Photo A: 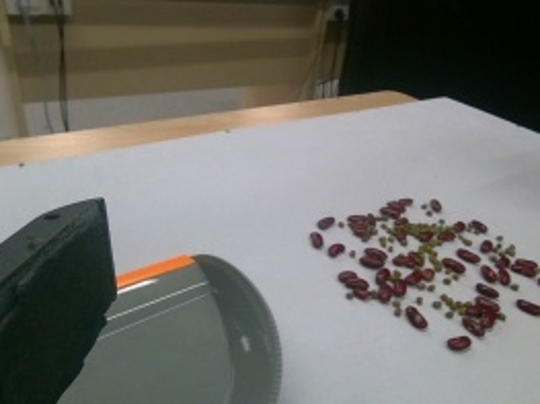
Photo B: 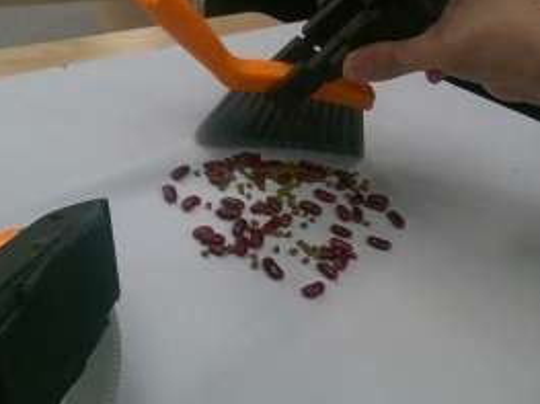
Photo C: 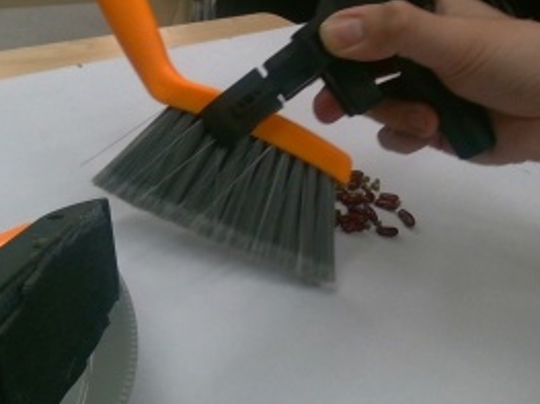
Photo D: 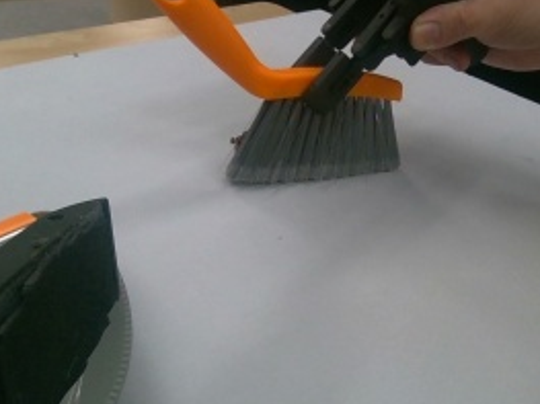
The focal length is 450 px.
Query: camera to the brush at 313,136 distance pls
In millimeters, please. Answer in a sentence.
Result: I'd estimate 310 mm.
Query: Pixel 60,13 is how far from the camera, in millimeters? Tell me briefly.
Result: About 1555 mm.
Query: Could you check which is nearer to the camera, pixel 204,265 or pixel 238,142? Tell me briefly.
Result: Pixel 204,265, by the look of it.
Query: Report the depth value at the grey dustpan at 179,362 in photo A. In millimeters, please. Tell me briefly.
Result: Close to 219 mm.
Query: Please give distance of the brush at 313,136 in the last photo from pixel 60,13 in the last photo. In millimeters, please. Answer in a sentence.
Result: They're about 1573 mm apart.
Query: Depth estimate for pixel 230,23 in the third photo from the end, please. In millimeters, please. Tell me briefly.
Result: About 666 mm from the camera.
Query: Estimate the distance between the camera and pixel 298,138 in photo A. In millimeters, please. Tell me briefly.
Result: Somewhere near 493 mm.
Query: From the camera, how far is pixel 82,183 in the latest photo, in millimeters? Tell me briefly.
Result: About 288 mm from the camera.
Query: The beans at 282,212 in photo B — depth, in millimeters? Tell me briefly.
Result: Somewhere near 311 mm.
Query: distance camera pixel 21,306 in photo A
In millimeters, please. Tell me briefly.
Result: 63 mm.
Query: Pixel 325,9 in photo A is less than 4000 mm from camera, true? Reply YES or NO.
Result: YES.
